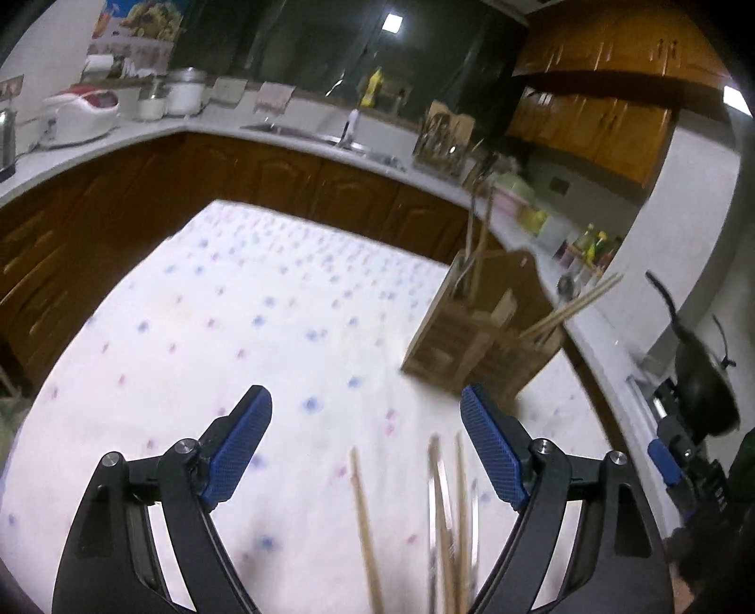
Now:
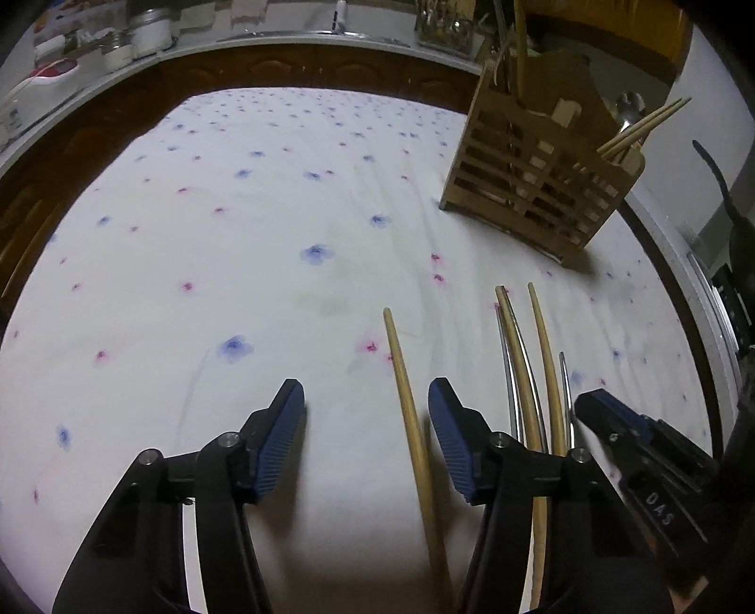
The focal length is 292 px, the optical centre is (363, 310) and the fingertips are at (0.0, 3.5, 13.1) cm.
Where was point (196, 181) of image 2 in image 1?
[220, 316]
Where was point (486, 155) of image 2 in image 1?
[439, 341]
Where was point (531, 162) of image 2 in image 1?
[471, 348]
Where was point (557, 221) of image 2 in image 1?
[489, 385]
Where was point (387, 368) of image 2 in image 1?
[349, 490]
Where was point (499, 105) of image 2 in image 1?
[453, 311]
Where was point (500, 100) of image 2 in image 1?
[455, 308]
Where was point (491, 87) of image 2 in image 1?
[450, 298]
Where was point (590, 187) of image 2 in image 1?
[515, 363]
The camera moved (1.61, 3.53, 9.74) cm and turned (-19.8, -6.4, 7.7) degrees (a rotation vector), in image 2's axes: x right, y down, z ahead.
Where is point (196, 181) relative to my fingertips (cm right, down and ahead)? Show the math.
Same point in image 1: (220, 316)
Lens distortion: too large to triangulate
Depth by eye ≈ 20.9 cm
Right of the camera ≈ -14.8 cm
Down from the camera ≈ -11.4 cm
From the fingertips = (right, down, depth) - fingertips = (-14.8, -11.4, 20.9) - (0.0, 3.5, 13.1) = (-14.8, -14.9, 7.8) cm
Between the fingers? no
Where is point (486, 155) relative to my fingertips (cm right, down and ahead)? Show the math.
Same point in image 1: (439, 341)
Lens distortion: too large to triangulate
Depth by eye ≈ 18.4 cm
Right of the camera ≈ 9.3 cm
Down from the camera ≈ -11.7 cm
From the fingertips = (right, down, depth) - fingertips = (9.3, -11.7, 18.4) - (0.0, 3.5, 13.1) = (9.3, -15.2, 5.3) cm
Between the fingers? no
